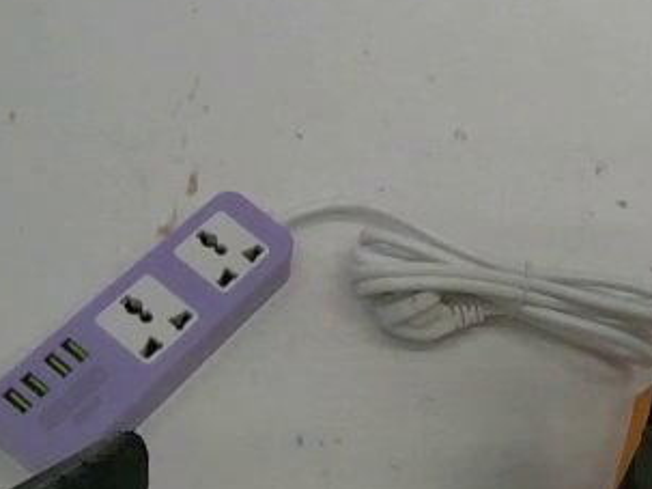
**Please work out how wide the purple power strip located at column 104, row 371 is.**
5.3 centimeters

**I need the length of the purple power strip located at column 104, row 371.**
15.9 centimeters

